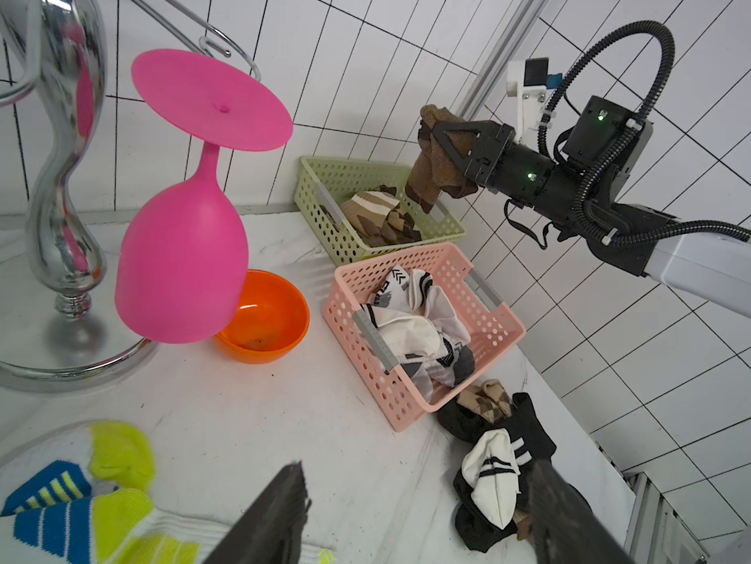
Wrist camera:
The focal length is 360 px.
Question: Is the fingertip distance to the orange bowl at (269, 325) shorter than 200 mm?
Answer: no

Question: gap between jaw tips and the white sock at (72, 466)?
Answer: 329 mm away.

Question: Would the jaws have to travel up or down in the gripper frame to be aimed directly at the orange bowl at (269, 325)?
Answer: It's down in the gripper's frame.

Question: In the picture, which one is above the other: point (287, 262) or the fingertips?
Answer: In the picture, point (287, 262) is above the fingertips.

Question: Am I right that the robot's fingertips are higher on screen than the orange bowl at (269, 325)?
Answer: No.

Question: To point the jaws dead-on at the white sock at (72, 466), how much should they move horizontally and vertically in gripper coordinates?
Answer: Move the gripper 260 mm left and 161 mm down.

